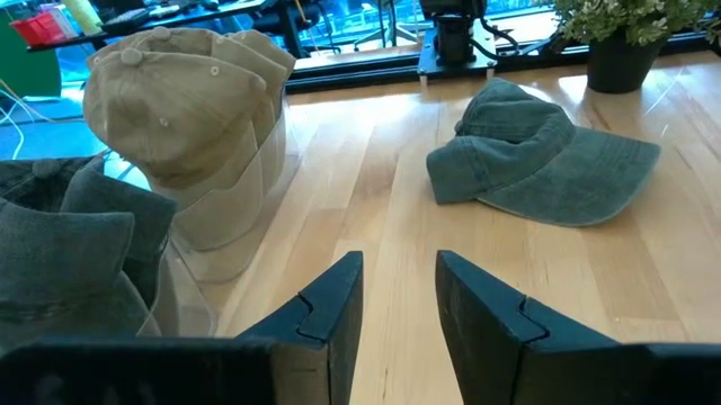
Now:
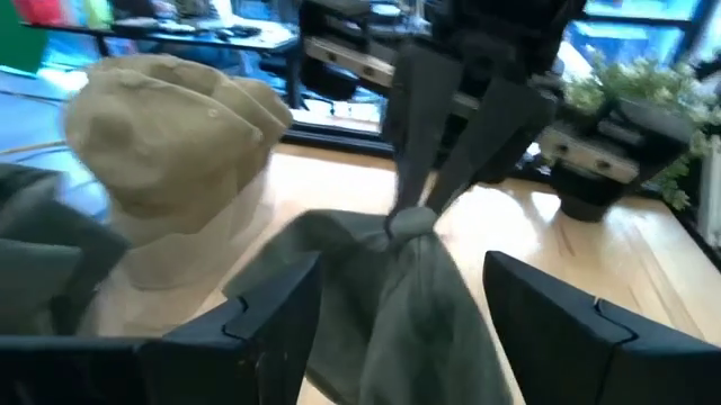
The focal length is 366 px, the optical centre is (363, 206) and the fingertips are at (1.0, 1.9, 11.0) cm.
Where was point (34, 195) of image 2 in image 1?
[83, 175]
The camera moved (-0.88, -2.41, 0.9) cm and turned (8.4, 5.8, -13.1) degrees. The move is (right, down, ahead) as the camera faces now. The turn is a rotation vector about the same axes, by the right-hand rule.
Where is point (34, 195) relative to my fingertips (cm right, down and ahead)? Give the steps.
In image 1: (83, 175)
Lens distortion: small
Without the rotation = (83, 175) rotated by (-8.4, -5.8, 13.1) degrees = (34, 156)
Disparity in y = 156 - 195 = -39 px
Pixels from centre = 156 - 206 = -50 px
Depth = (focal length · move down - pixels from centre · move ahead) / disparity = (366 · (-2.41) - (-50) · 0.9) / (-39) = (-882.06 - (-45)) / (-39) = -837.06 / (-39) = 21.5 cm
Right of the camera ≈ -19.6 cm
Down from the camera ≈ -0.7 cm
From the fingertips = (right, down, depth) - fingertips = (-19.6, -0.7, 21.5) - (1.0, 1.9, 11.0) = (-20.6, -2.6, 10.5) cm
Between the fingers? no
